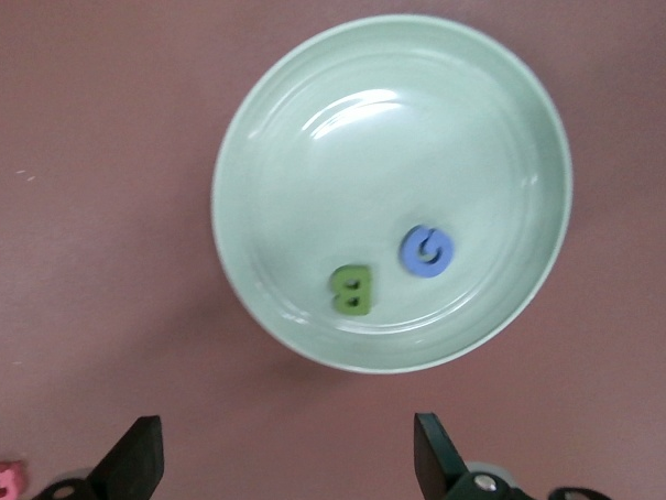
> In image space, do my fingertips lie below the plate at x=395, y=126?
yes
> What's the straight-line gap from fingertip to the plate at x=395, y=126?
17.0 cm
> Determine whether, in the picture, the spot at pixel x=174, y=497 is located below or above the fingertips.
below
